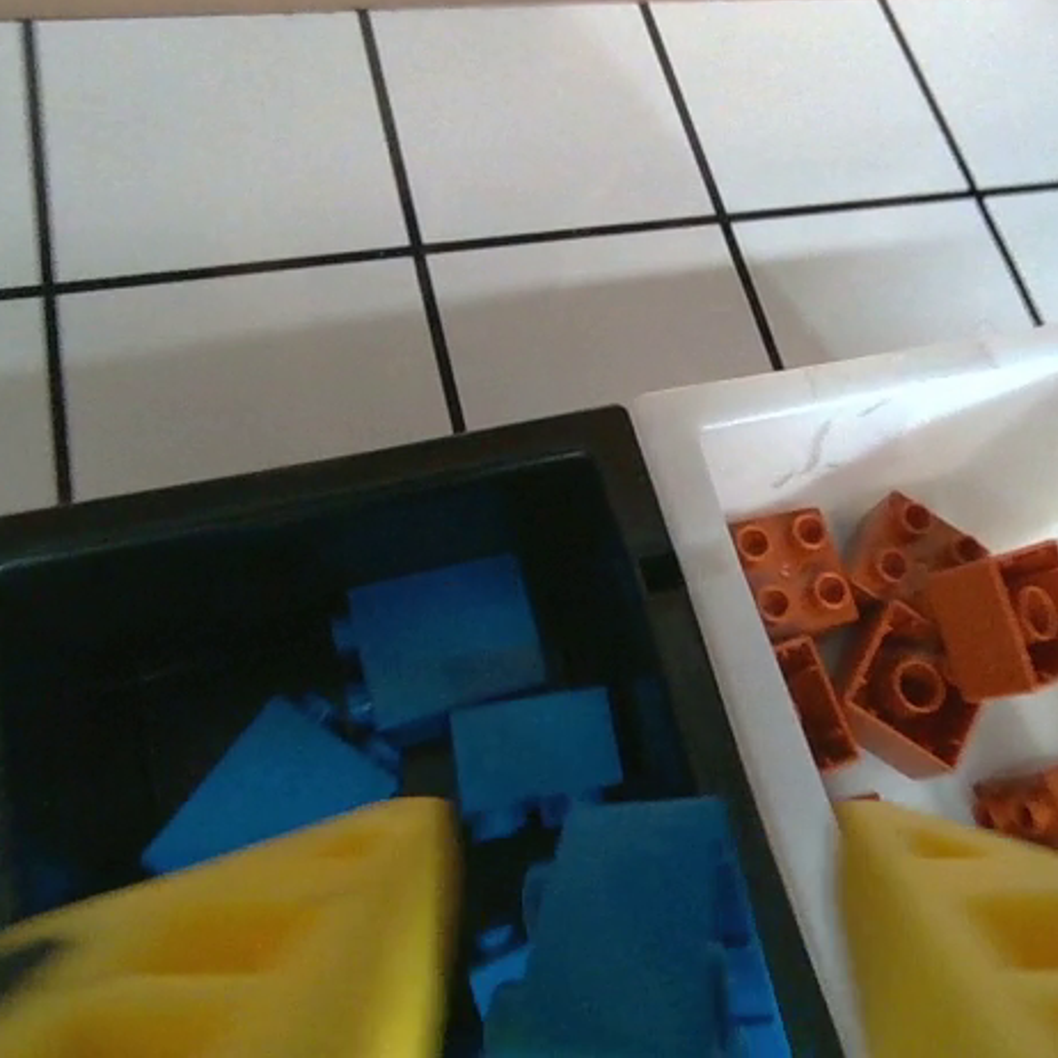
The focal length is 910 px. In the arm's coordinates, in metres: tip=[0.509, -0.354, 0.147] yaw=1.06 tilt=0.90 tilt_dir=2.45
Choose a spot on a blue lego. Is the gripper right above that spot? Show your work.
Blue lego: pixel (539, 749)
Going straight down, the gripper lands at: (518, 880)
Offset right in the image ≈ 0.000 m
Offset up in the image ≈ 0.023 m
Image right, in the arm's axes = (cos(yaw), sin(yaw)) = (cos(1.06), sin(1.06)) = (0.489, 0.872)
Image up, in the arm's axes = (-sin(yaw), cos(yaw)) = (-0.872, 0.489)
Move = offset right × image right + offset up × image up = 0.000 × (0.489, 0.872) + 0.023 × (-0.872, 0.489) = (-0.020, 0.011) m
Goal = tip + move = (0.509, -0.354) + (-0.020, 0.011) = (0.489, -0.343) m
Distance to move = √((-0.020)² + 0.011²) = 0.023 m
Lined up (within 0.02 m)? 0.023 ≥ 0.02, so no
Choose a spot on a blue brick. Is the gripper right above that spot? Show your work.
Blue brick: pixel (447, 640)
Going straight down, the gripper lands at: (518, 880)
Offset right in the image ≈ -0.019 m
Offset up in the image ≈ 0.048 m
Image right, in the arm's axes = (cos(yaw), sin(yaw)) = (cos(1.06), sin(1.06)) = (0.489, 0.872)
Image up, in the arm's axes = (-sin(yaw), cos(yaw)) = (-0.872, 0.489)
Move = offset right × image right + offset up × image up = -0.019 × (0.489, 0.872) + 0.048 × (-0.872, 0.489) = (-0.051, 0.007) m
Goal = tip + move = (0.509, -0.354) + (-0.051, 0.007) = (0.458, -0.347) m
Distance to move = √((-0.051)² + 0.007²) = 0.051 m
Lined up (within 0.02 m)? 0.051 ≥ 0.02, so no
